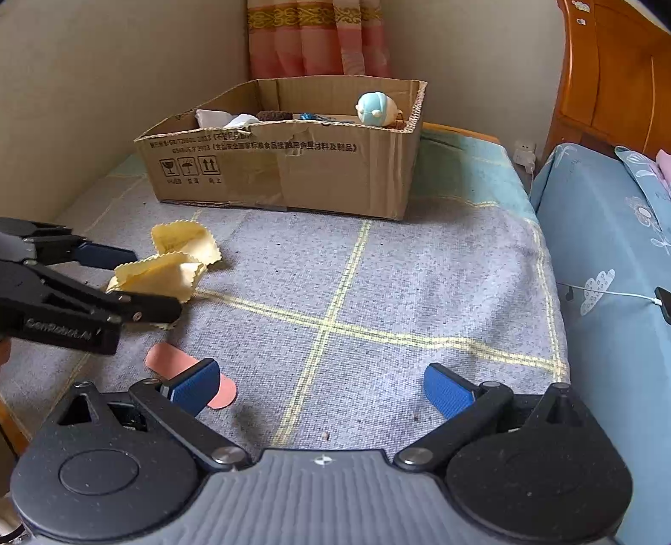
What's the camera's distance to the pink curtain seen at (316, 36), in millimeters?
629 millimeters.
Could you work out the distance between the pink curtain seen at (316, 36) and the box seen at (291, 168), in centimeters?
64.3 centimeters.
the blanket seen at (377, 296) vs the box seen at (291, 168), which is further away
The box.
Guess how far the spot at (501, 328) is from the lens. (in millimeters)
176 millimeters.
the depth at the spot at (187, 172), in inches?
10.3 inches.
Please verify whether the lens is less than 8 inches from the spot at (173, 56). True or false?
False.
